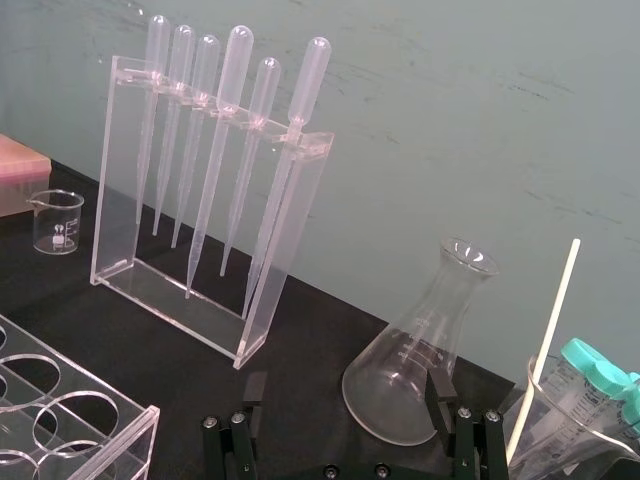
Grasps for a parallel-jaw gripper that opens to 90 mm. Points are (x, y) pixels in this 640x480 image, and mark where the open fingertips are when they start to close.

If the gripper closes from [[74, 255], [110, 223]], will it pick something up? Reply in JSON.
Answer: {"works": false, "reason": "slips"}

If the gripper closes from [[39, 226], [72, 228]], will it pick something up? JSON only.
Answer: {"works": false, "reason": "too_narrow"}

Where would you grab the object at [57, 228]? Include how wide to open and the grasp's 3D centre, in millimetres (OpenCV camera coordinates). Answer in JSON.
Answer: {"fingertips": [[14, 225], [94, 228]], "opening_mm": 62, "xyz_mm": [-248, -18, 362]}

